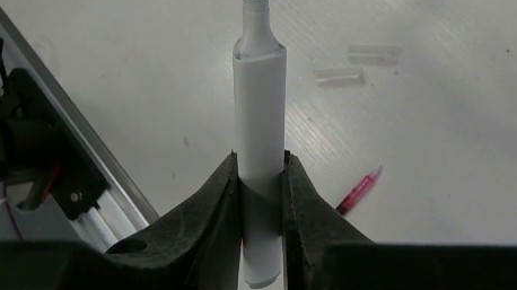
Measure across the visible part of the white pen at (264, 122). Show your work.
Real size ≈ 1.2 cm
Opposite edges: (235, 122), (283, 122)
Apparent size = 283 - 235 = 48 px
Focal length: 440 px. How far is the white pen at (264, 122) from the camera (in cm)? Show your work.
Depth = focal length · real size / apparent size = 440 · 1.2 / 48 = 11.0 cm
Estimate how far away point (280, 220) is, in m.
0.134
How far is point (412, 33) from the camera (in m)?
0.374
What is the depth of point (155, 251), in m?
0.072
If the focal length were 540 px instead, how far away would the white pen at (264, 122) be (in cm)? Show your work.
Depth = focal length · real size / apparent size = 540 · 1.2 / 48 = 13.5 cm
